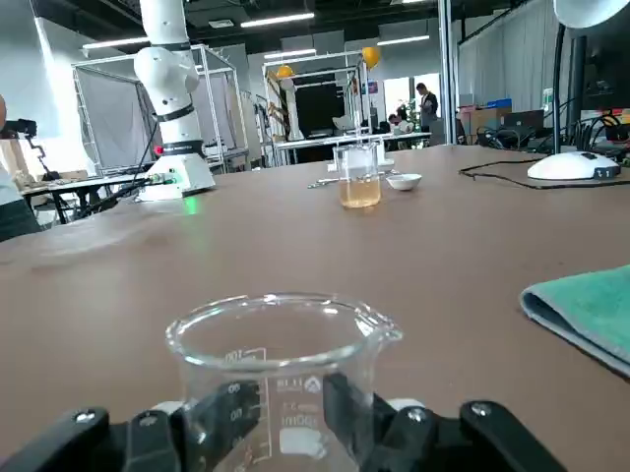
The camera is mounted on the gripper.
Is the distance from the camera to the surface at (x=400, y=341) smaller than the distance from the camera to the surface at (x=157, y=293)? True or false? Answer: True
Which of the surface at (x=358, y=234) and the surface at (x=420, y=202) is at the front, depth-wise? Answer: surface at (x=358, y=234)
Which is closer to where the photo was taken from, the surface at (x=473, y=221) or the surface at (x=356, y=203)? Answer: surface at (x=473, y=221)
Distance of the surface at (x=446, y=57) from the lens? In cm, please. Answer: 162.3
